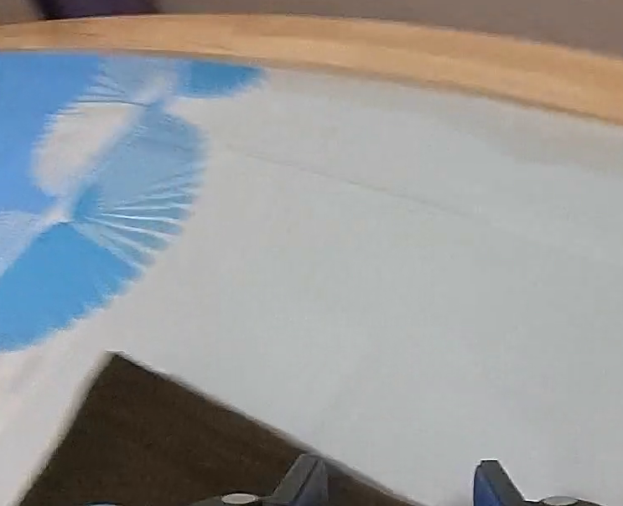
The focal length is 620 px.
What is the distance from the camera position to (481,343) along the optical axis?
0.29 m

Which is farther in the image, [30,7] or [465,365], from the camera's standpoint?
[30,7]

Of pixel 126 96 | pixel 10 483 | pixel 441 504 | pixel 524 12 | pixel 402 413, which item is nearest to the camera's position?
pixel 441 504

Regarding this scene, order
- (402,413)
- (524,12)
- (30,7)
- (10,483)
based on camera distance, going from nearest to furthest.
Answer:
(402,413)
(10,483)
(524,12)
(30,7)

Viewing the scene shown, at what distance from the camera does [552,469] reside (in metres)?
0.23

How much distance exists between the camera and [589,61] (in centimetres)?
37.1

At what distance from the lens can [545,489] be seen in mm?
227

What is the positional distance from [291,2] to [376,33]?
589 millimetres

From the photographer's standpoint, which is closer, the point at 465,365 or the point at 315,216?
the point at 465,365

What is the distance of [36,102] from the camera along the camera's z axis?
27.05 inches

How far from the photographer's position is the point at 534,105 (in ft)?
1.17

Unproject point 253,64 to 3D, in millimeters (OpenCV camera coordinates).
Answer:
(-51, -158, 513)

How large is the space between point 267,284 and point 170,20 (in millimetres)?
407

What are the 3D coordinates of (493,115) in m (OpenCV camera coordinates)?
(0.112, -0.089, 0.378)

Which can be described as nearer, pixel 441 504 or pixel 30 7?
pixel 441 504

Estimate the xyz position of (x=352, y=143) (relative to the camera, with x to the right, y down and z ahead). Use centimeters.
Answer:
(2.7, -7.6, 43.1)

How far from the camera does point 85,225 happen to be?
0.47 meters

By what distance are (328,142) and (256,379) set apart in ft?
0.63

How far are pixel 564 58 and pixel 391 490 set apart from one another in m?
0.30

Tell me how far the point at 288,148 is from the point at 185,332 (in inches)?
6.38

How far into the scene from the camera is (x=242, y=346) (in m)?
0.33

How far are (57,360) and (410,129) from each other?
0.906ft

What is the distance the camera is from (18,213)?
20.62 inches
